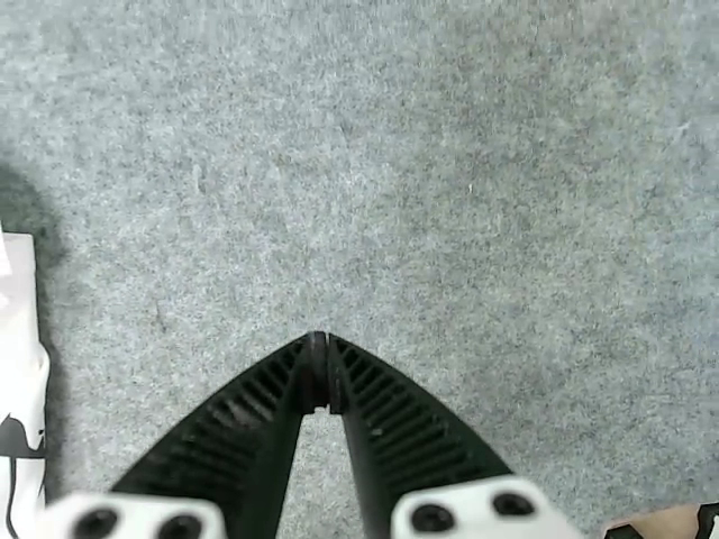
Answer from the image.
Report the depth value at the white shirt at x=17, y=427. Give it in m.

0.242 meters

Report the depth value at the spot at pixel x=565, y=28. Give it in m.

0.247 meters

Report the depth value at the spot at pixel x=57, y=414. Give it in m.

0.260 meters

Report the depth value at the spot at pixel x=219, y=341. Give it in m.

0.258 meters

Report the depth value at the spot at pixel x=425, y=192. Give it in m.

0.252 meters

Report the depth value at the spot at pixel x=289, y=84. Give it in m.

0.247 meters

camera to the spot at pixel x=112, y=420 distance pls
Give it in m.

0.262 meters

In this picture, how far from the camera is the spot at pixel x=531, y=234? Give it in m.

0.255 meters

